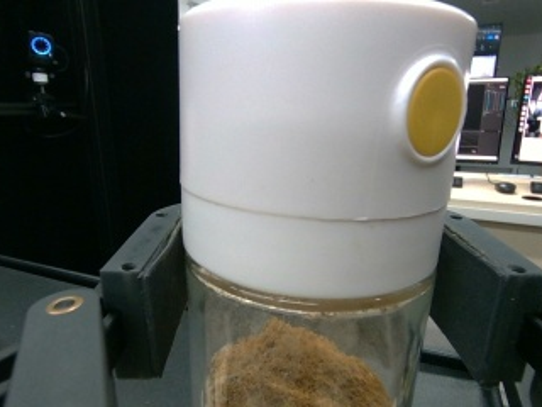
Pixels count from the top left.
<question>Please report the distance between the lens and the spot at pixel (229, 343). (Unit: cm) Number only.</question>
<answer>7.1</answer>
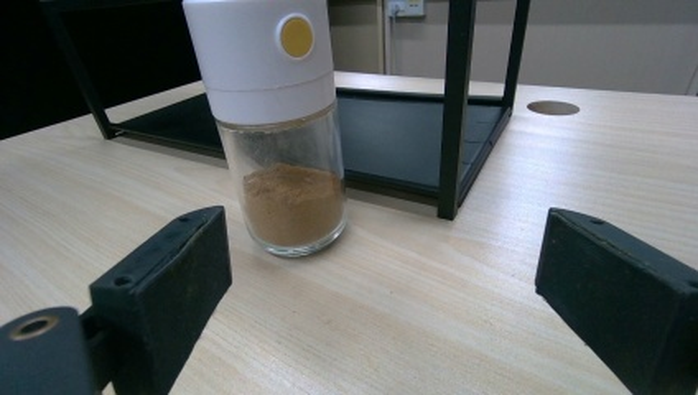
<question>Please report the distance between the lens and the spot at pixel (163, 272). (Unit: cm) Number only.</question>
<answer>6.4</answer>
